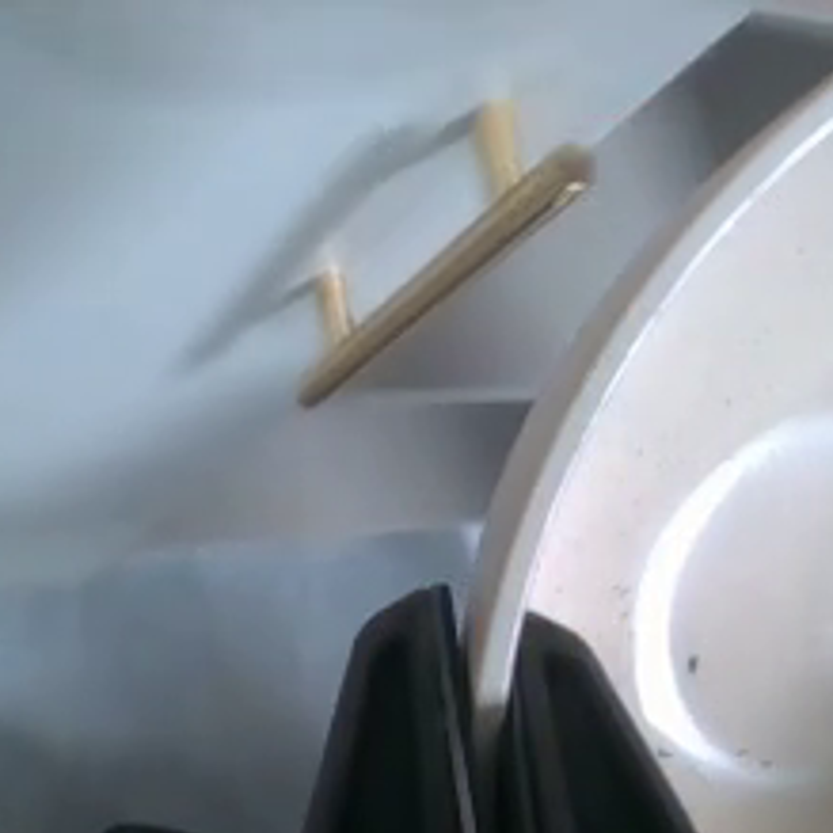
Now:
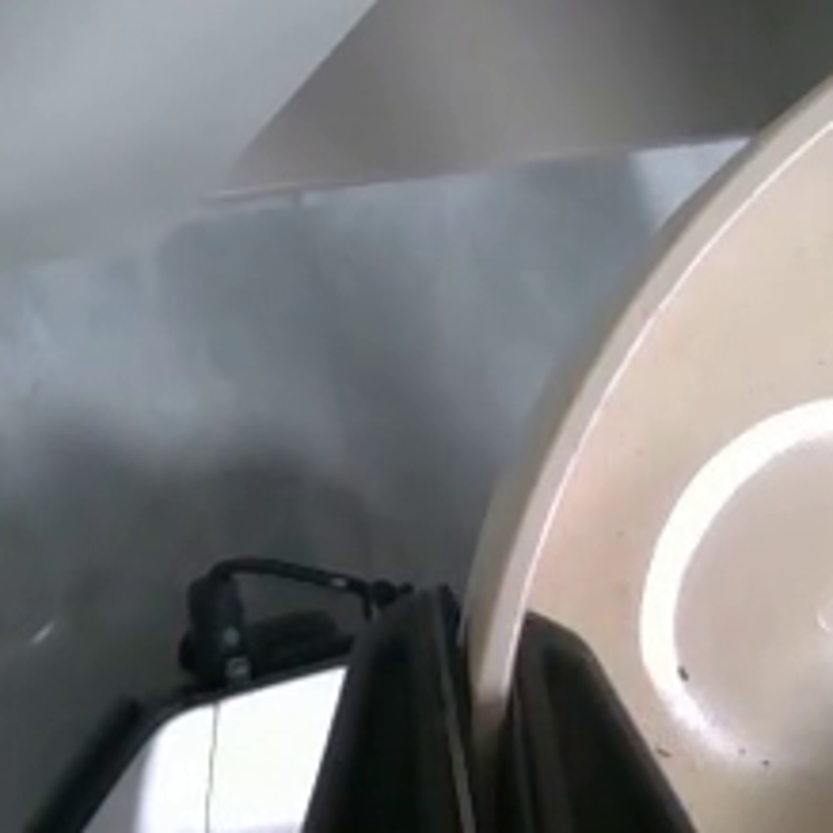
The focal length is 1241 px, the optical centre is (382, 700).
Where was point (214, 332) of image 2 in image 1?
[119, 651]
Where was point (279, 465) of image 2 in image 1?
[166, 758]
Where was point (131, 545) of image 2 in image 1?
[37, 820]
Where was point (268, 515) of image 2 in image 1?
[155, 799]
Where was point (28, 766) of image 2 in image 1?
out of view
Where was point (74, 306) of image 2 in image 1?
[6, 626]
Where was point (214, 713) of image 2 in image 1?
out of view
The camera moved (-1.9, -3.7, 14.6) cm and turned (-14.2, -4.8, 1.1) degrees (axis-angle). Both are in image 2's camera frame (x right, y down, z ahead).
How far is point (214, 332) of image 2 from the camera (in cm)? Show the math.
Match in image 1: (119, 651)
Lens distortion: small
Corrected for the turn = (119, 651) rotated by (14.2, 4.8, -1.1) degrees = (214, 341)
Parallax in y = 341 - 332 = 9 px, too small to triangulate
Depth ~ 69.8 cm
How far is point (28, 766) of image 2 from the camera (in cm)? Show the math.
Match in image 1: out of view, so can't triangulate
Depth ~ 69.8 cm
